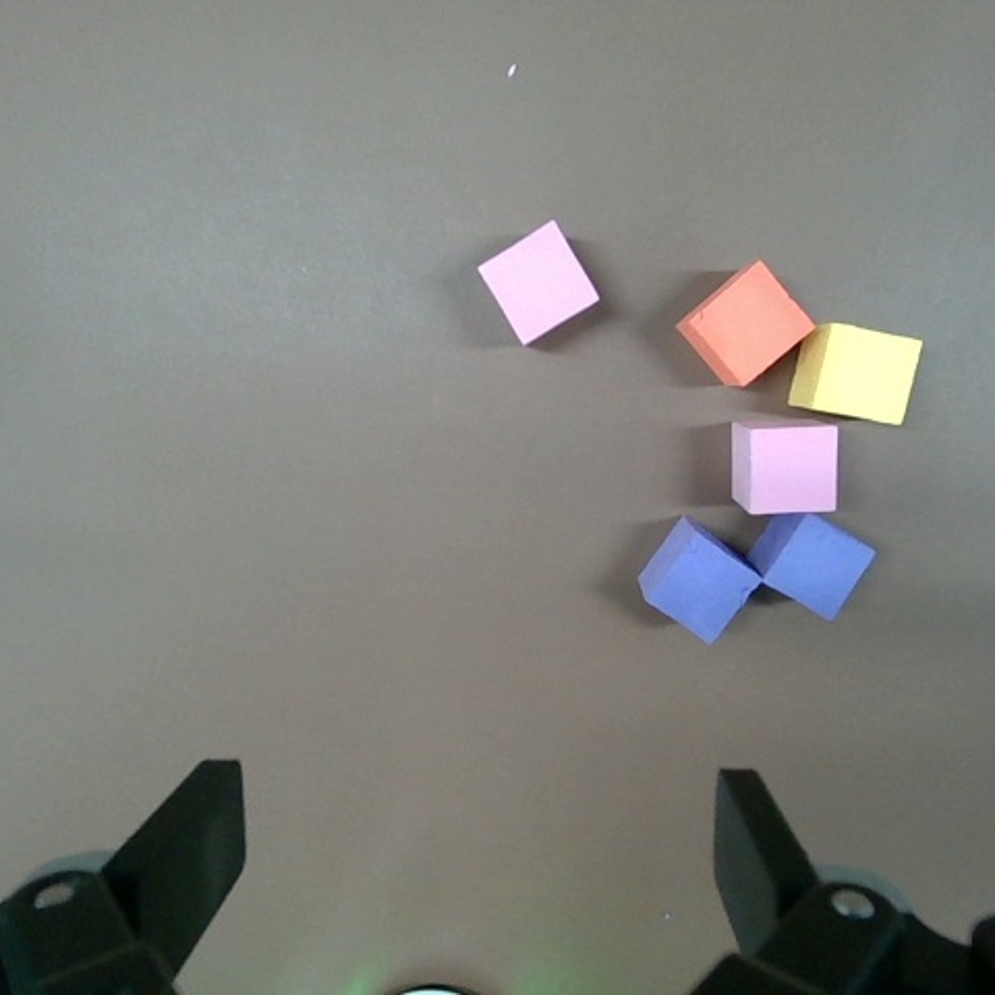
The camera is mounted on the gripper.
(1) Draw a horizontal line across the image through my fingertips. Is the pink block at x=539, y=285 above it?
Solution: yes
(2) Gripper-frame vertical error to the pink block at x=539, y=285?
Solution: 17.7cm up
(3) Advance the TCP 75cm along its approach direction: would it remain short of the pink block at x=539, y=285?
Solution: no
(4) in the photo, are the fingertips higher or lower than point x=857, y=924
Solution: higher
